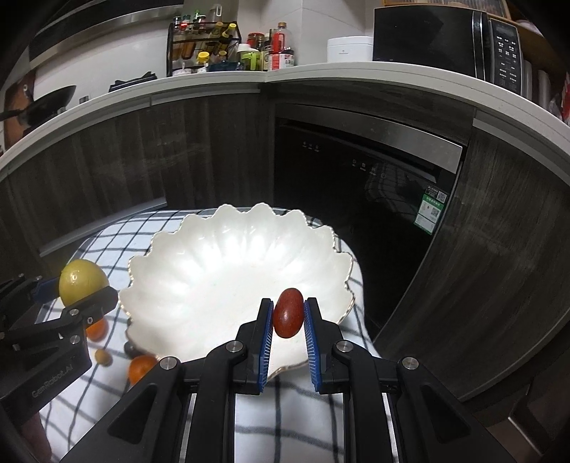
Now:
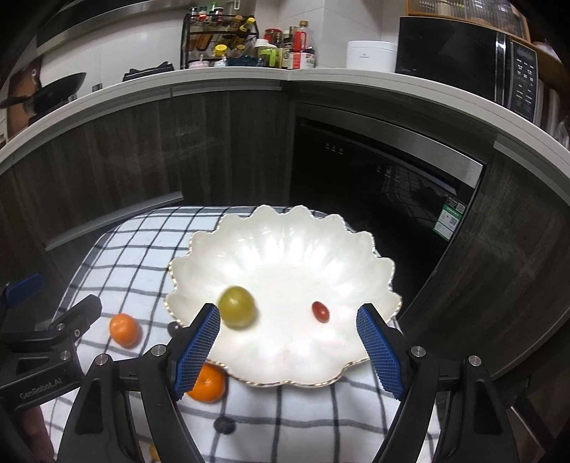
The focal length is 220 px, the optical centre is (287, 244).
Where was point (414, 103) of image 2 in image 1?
[385, 89]
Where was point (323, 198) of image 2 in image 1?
[307, 198]
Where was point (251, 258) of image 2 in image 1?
[213, 257]
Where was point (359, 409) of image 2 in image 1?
[306, 420]
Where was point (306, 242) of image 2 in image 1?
[268, 240]
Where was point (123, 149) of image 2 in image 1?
[108, 158]
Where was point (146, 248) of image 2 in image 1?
[122, 250]
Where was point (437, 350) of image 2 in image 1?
[428, 354]
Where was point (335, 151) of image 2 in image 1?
[313, 149]
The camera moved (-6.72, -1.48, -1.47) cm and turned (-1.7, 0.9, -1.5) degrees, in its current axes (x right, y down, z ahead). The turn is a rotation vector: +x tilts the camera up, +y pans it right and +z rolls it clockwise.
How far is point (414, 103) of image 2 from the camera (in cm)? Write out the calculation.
Match in image 1: (385, 89)
Lens distortion: too large to triangulate
Depth by eye ≈ 31.9 cm
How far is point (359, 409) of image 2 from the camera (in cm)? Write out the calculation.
Match in image 1: (306, 420)
Lens distortion: too large to triangulate
Depth by eye ≈ 17.9 cm
